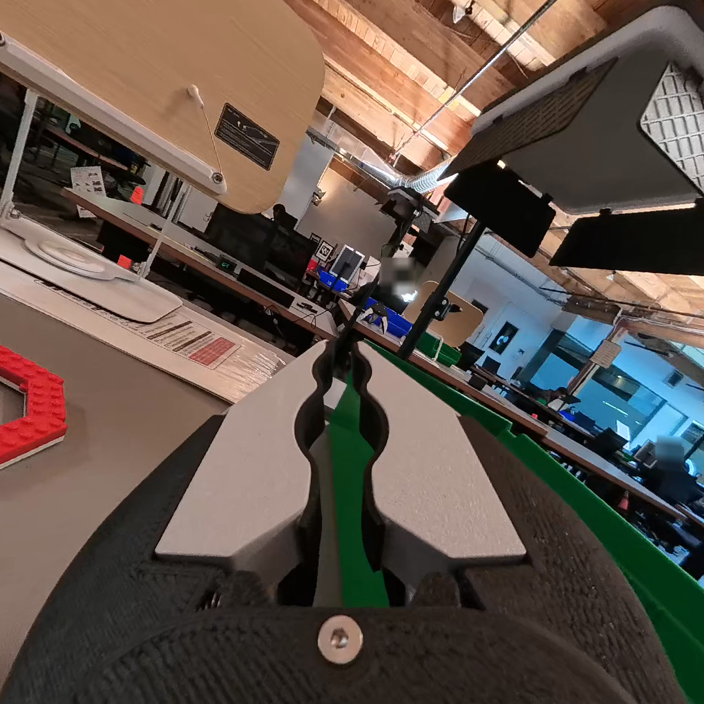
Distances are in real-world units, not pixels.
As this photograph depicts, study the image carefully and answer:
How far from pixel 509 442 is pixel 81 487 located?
40.0 centimetres

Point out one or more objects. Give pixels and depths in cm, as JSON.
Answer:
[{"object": "white stand", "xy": [102, 111], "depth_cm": 36.7}, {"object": "printed sheet", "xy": [186, 342], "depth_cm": 40.6}]

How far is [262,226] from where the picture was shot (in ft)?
9.070

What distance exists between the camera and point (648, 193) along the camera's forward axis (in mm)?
447

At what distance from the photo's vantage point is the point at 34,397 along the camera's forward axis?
20.0 cm

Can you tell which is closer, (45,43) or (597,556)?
(597,556)

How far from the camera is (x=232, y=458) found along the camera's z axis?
81 mm

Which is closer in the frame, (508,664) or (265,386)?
(508,664)

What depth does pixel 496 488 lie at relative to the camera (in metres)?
0.075

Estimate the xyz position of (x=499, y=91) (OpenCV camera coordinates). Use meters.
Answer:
(1.537, -2.688, 4.186)

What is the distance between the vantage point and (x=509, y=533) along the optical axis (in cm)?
6.6

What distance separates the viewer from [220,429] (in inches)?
3.56

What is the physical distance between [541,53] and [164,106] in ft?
12.139

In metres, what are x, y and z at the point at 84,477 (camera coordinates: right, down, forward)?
(-0.136, 0.064, 0.184)

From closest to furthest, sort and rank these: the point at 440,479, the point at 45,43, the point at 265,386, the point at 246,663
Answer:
1. the point at 246,663
2. the point at 440,479
3. the point at 265,386
4. the point at 45,43

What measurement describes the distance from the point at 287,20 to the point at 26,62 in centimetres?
27.9

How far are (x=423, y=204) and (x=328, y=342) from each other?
5.317ft

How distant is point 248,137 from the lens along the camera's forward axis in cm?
45.9
